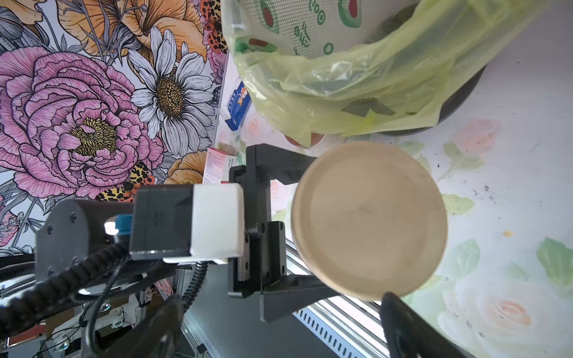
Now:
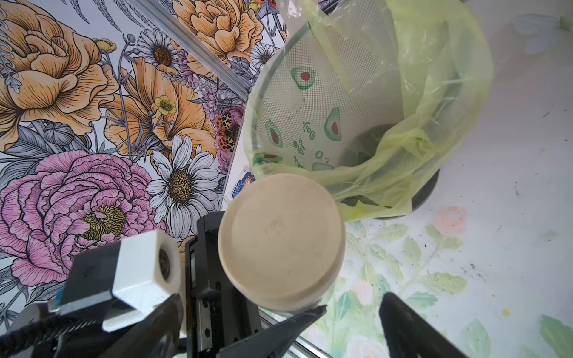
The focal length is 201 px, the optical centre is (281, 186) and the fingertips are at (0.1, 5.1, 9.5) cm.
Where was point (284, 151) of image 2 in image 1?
[280, 39]
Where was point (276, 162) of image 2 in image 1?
[267, 51]
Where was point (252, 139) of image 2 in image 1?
[233, 15]
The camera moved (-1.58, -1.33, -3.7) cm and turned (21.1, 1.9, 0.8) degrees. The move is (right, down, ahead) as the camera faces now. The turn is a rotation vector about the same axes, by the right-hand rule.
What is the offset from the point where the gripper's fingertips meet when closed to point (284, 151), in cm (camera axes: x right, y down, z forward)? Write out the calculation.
Match in image 1: (280, 39)
Lens distortion: small, but non-square pixels can throw off triangulation
Depth ~ 31.1 cm
Right of the camera ~ 0.5 cm
Down from the camera ~ -5.1 cm
From the fingertips = (right, down, depth) - fingertips = (0.5, -5.1, 31.1) - (0.1, 5.1, 9.5) = (0.4, -10.2, 21.6) cm
Between the fingers? no
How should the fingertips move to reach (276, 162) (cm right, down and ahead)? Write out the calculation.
Match in image 1: (267, 51)
Lens distortion: small, but non-square pixels can throw off triangulation
Depth ~ 26.8 cm
Right of the camera = (x - centre x) * depth / focal length = (276 - 281) * 26.8 / 201 = -0.7 cm
Down from the camera = (y - centre y) * depth / focal length = (162 - 186) * 26.8 / 201 = -3.2 cm
From the fingertips = (right, down, depth) - fingertips = (-0.7, -3.2, 26.8) - (0.1, 5.1, 9.5) = (-0.8, -8.3, 17.3) cm
Between the fingers? no
